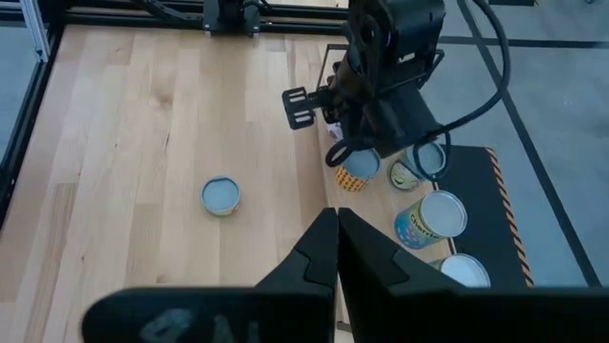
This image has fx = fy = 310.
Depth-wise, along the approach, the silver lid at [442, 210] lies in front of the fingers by 29 cm.
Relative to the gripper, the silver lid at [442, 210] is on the right.
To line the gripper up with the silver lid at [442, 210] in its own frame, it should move 19 cm right and 15 cm down.
